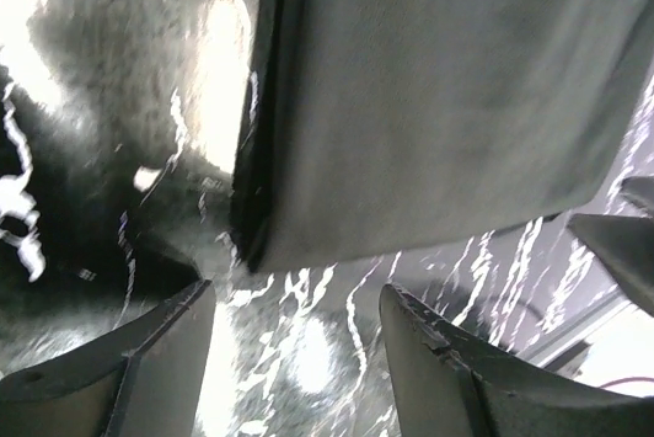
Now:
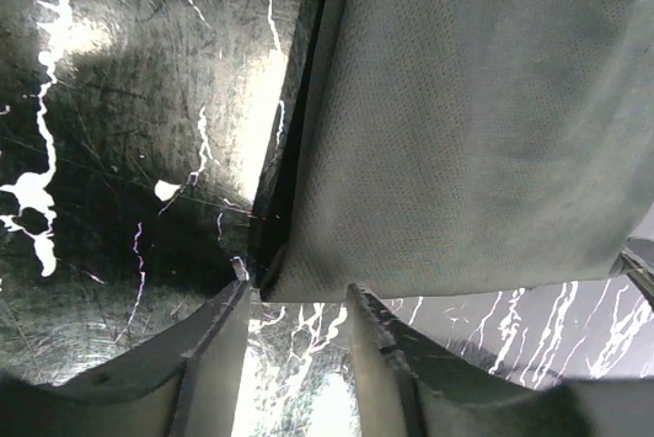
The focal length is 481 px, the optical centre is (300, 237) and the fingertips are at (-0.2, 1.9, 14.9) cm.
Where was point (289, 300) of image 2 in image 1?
[276, 270]
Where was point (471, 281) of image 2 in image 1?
[446, 231]
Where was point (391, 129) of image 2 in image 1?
[363, 95]
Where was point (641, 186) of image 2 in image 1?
[597, 120]
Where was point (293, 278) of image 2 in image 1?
[279, 249]
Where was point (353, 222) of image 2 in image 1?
[332, 189]
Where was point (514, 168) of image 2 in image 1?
[481, 118]
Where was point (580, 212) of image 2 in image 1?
[544, 152]
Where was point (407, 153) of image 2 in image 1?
[379, 117]
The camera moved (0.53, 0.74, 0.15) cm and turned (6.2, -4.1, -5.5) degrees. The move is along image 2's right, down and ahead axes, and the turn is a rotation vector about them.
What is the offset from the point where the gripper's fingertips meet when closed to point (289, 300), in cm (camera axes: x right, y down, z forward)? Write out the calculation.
In image 1: (276, 270)
Lens distortion: small
Corrected for the turn = (276, 270) rotated by (-6.2, 4.1, 5.5) degrees = (305, 322)
Parallax in y = 322 - 300 = 22 px
Pixels from centre = 322 - 237 = 85 px
Depth = (focal length * move down - pixels from centre * move ahead) / parallax = (481 * 0.74 - 85 * 0.15) / 22 = (355.94 - 12.75) / 22 = 343.19 / 22 = 15.6 cm
Right of the camera = (x - centre x) * depth / focal length = (289 - 300) * 15.6 / 481 = -0.4 cm
Down from the camera = (y - centre y) * depth / focal length = (300 - 237) * 15.6 / 481 = 2.0 cm
From the fingertips = (right, down, depth) - fingertips = (-0.4, 2.0, 15.6) - (-0.2, 1.9, 14.9) = (-0.2, 0.1, 0.7) cm
If I closed now, would that point be between the fingertips? yes
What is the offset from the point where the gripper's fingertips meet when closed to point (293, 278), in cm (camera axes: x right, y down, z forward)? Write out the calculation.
In image 1: (279, 249)
Lens distortion: small
Corrected for the turn = (279, 249) rotated by (-6.2, 4.1, 5.5) degrees = (310, 301)
Parallax in y = 301 - 278 = 23 px
Pixels from centre = 301 - 237 = 64 px
Depth = (focal length * move down - pixels from centre * move ahead) / parallax = (481 * 0.74 - 64 * 0.15) / 23 = (355.94 - 9.6) / 23 = 346.34 / 23 = 15.1 cm
Right of the camera = (x - centre x) * depth / focal length = (293 - 300) * 15.1 / 481 = -0.2 cm
Down from the camera = (y - centre y) * depth / focal length = (278 - 237) * 15.1 / 481 = 1.3 cm
From the fingertips = (right, down, depth) - fingertips = (-0.2, 1.3, 15.1) - (-0.2, 1.9, 14.9) = (0.0, -0.6, 0.2) cm
If I closed now, would that point be between the fingertips? maybe
